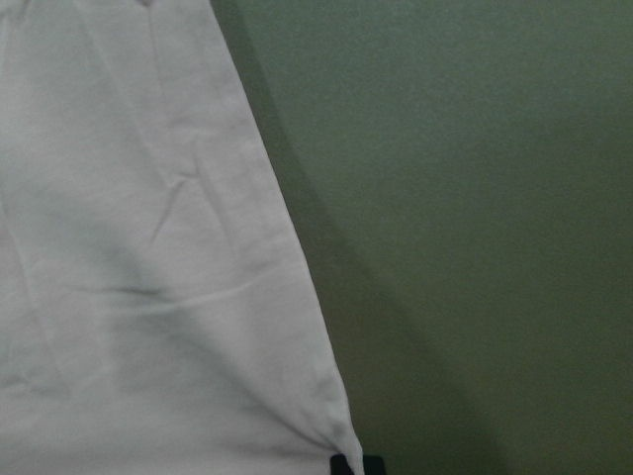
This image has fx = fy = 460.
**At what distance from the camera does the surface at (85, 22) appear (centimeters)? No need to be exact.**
about 17 cm

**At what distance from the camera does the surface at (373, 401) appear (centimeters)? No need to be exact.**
about 16 cm

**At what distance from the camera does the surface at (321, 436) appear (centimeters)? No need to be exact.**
about 16 cm

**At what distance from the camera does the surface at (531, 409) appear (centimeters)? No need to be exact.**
about 16 cm

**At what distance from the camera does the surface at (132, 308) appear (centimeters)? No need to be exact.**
about 18 cm

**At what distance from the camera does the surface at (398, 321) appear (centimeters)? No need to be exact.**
about 16 cm

